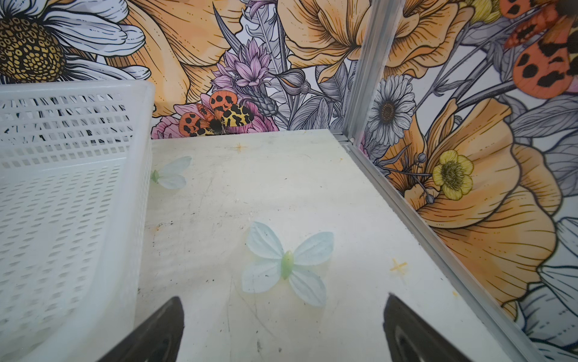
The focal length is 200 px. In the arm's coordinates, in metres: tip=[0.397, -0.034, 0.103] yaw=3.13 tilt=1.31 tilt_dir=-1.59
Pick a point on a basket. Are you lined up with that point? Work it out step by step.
Basket: pixel (79, 88)
Going straight down, the gripper lands at: (276, 359)
Gap right in the image ≈ -0.274 m
Gap up in the image ≈ 0.258 m
Image right, in the arm's axes = (cos(yaw), sin(yaw)) = (cos(3.13), sin(3.13)) = (-1.000, 0.012)
Image up, in the arm's axes = (-sin(yaw), cos(yaw)) = (-0.012, -1.000)
Move = gap right × image right + gap up × image up = -0.274 × (-1.000, 0.012) + 0.258 × (-0.012, -1.000) = (0.271, -0.261) m
New position = tip + move = (0.397, -0.034) + (0.271, -0.261) = (0.668, -0.295) m
Distance to move = √(0.271² + (-0.261)²) = 0.376 m
Lined up (within 0.02 m)? 0.376 ≥ 0.02, so no
